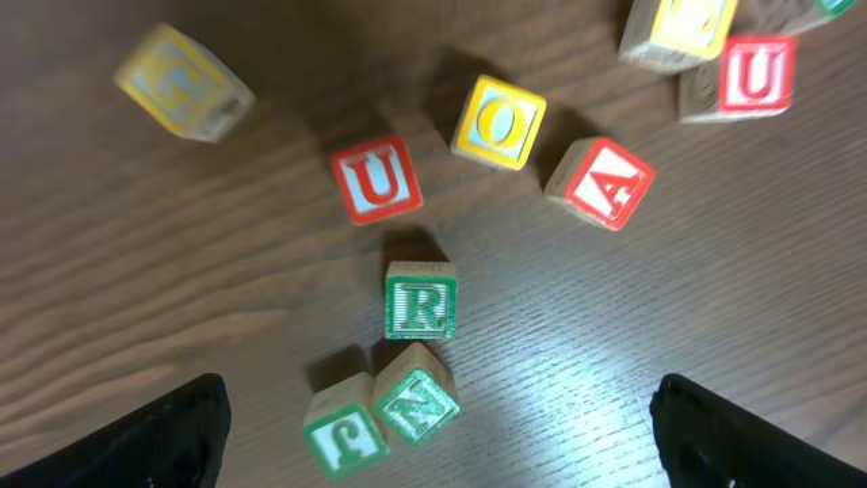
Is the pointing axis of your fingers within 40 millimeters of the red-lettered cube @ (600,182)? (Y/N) N
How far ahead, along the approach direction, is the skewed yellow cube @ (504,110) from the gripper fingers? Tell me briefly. About 111 millimeters.
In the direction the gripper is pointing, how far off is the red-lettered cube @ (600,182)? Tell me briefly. Close to 104 millimeters.
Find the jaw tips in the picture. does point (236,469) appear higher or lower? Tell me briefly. Point (236,469) is lower in the picture.
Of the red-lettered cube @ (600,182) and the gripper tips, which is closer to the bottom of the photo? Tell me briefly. The gripper tips are nearer the bottom of the photo than the red-lettered cube @ (600,182).
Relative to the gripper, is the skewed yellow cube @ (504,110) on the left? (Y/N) N
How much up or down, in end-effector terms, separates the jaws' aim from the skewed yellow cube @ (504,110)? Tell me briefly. A correction of 43 millimeters up.
